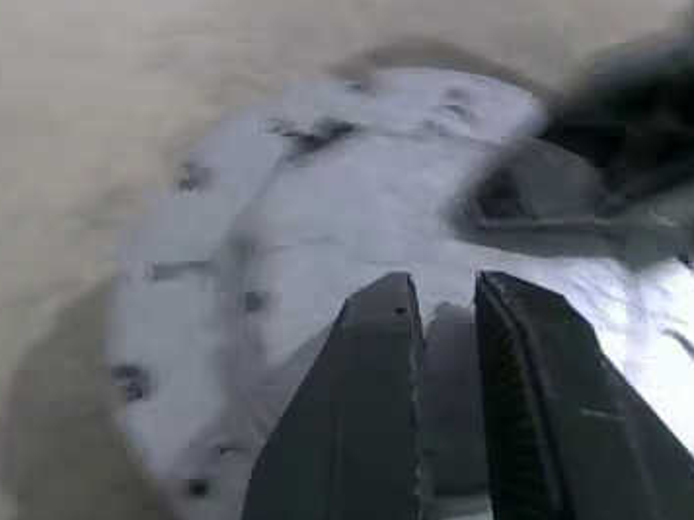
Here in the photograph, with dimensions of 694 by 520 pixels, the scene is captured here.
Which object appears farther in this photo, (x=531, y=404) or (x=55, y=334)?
(x=55, y=334)

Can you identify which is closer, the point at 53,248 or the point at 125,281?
the point at 125,281

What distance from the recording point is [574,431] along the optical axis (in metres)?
0.065

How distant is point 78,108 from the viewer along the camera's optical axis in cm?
18.8

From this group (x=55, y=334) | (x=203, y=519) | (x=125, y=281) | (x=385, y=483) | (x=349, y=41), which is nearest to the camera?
(x=385, y=483)

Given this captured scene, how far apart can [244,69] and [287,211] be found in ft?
0.352

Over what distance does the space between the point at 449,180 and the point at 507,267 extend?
0.75 inches

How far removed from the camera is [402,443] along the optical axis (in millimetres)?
66

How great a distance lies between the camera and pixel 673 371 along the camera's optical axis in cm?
10.8

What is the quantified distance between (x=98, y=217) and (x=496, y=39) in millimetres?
140

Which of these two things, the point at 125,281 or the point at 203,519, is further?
the point at 125,281

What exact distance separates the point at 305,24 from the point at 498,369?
0.566 feet

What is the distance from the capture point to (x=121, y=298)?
11.4cm

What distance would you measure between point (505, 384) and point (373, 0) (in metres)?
0.193

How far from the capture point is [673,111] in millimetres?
126

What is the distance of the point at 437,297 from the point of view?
0.349 feet

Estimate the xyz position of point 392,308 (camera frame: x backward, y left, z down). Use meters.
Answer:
(-0.086, -0.005, 0.006)

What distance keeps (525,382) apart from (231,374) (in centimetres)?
4.6

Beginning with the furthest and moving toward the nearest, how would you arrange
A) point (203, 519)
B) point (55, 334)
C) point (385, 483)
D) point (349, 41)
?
point (349, 41) > point (55, 334) > point (203, 519) > point (385, 483)

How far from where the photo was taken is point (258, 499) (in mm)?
64

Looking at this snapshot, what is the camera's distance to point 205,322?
11.0 cm

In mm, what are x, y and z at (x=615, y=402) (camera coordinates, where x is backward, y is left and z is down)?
(-69, -24, 13)

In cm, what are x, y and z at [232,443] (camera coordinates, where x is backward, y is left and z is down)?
(-9.8, 1.4, 2.3)
